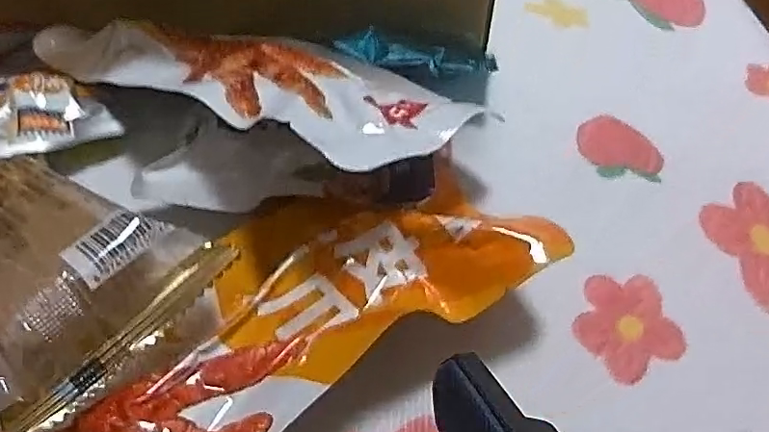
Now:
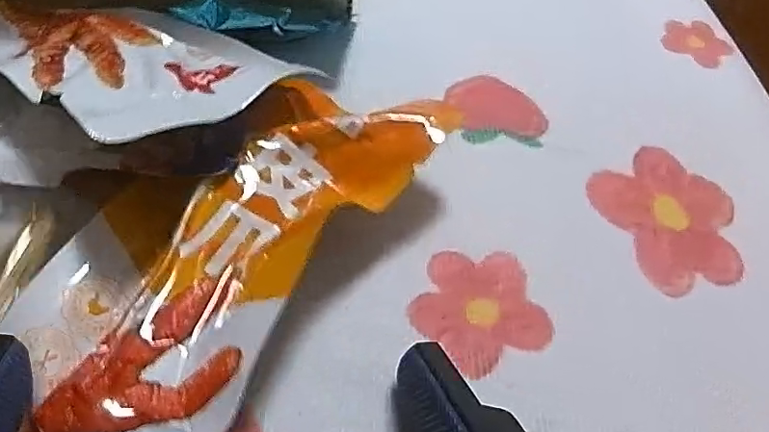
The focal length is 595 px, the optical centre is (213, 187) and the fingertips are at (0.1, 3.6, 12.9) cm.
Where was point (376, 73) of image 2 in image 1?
[515, 112]
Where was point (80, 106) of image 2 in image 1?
[307, 134]
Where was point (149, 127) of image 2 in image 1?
[377, 158]
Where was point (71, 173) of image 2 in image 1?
[268, 199]
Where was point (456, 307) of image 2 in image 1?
[610, 323]
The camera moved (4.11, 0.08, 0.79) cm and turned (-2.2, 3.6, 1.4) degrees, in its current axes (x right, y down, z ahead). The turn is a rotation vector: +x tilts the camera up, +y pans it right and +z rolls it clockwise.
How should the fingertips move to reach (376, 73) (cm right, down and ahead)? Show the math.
In image 1: (515, 112)
Lens distortion: too large to triangulate
Depth ≈ 19.0 cm
Right of the camera ≈ 5.4 cm
Down from the camera ≈ -3.8 cm
From the fingertips = (right, down, depth) - fingertips = (5.4, -3.8, 19.0) - (0.1, 3.6, 12.9) = (5.3, -7.4, 6.1) cm
Between the fingers? no
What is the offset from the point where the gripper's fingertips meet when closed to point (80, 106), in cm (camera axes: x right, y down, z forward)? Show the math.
In image 1: (307, 134)
Lens distortion: small
With the camera's turn undone = (307, 134) rotated by (2.2, -3.6, -1.4) degrees = (268, 110)
Parallax in x = 268 - 80 = 188 px
Pixels from centre = 268 - 213 = 55 px
Depth = (focal length * move right - pixels from centre * move ahead) / parallax = (595 * 4.11 - 55 * 0.79) / 188 = (2445.45 - 43.45) / 188 = 2402 / 188 = 12.8 cm
Right of the camera = (x - centre x) * depth / focal length = (80 - 213) * 12.8 / 595 = -2.9 cm
Down from the camera = (y - centre y) * depth / focal length = (106 - 187) * 12.8 / 595 = -1.7 cm
From the fingertips = (right, down, depth) - fingertips = (-2.9, -1.7, 12.8) - (0.1, 3.6, 12.9) = (-3.0, -5.3, -0.1) cm
Between the fingers? no
